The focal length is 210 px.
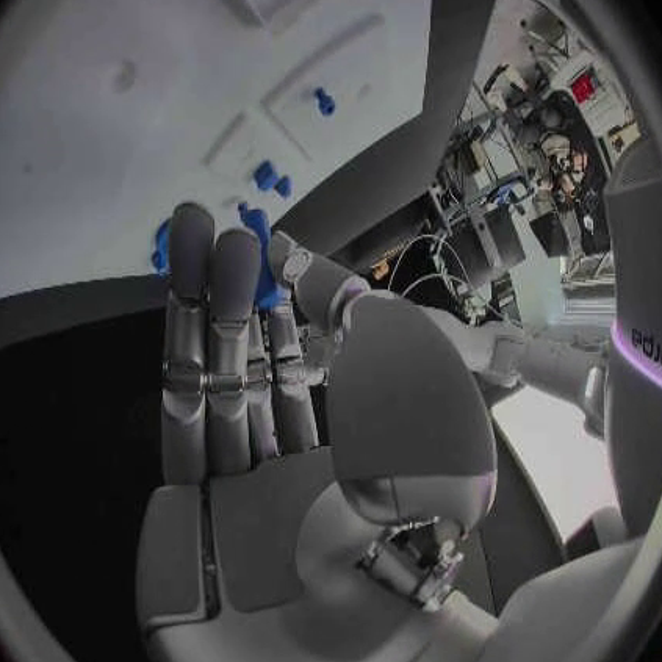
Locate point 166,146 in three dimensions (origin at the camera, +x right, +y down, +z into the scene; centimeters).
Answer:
(-12.0, -11.1, 10.2)

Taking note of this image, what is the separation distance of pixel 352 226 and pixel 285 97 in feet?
1.464

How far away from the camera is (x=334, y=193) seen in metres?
0.341

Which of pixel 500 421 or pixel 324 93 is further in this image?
pixel 500 421

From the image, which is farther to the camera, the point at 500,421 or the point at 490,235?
the point at 500,421

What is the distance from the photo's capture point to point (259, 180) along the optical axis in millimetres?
183

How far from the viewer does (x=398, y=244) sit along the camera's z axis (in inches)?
57.70

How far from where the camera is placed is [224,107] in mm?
109

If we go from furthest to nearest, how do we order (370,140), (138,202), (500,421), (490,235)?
1. (500,421)
2. (490,235)
3. (370,140)
4. (138,202)

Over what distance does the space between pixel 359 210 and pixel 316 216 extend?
0.136 metres

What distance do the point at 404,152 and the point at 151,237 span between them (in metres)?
0.399

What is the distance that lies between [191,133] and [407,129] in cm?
29.1

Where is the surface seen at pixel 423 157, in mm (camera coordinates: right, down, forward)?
(196, -286, 358)

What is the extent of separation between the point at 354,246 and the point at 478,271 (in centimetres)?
82.8

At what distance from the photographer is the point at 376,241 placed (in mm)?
1414

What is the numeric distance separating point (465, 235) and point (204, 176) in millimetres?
1395

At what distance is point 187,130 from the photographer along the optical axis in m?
0.104

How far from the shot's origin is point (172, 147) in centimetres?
10.7

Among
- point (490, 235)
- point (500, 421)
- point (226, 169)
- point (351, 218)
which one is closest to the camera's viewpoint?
point (226, 169)

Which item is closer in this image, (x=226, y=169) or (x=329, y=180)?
(x=226, y=169)

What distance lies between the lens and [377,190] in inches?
16.30

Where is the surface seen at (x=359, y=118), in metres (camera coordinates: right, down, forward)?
(0.035, -0.193, 0.192)

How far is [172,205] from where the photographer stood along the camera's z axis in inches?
6.27
